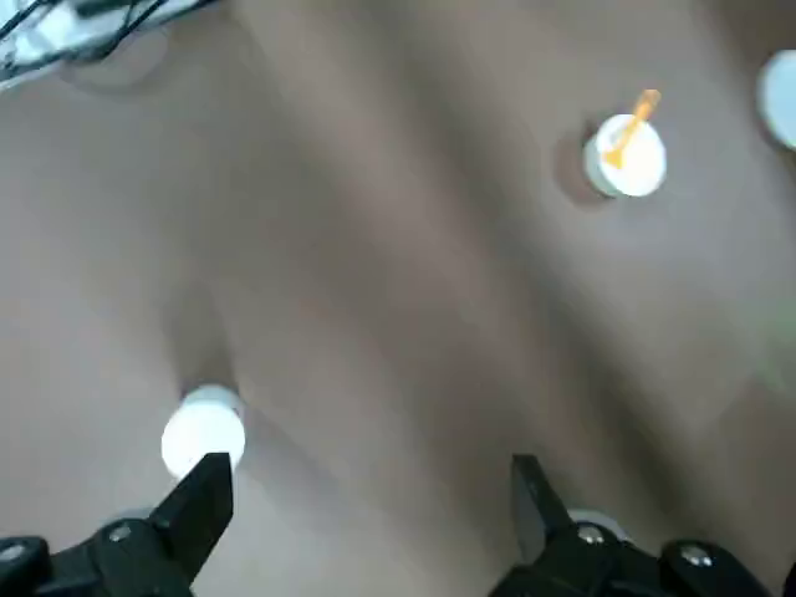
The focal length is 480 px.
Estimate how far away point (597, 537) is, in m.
0.094
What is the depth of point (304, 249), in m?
0.577
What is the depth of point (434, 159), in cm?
64.8
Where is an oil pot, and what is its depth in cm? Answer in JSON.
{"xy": [203, 428], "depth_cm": 38.5}
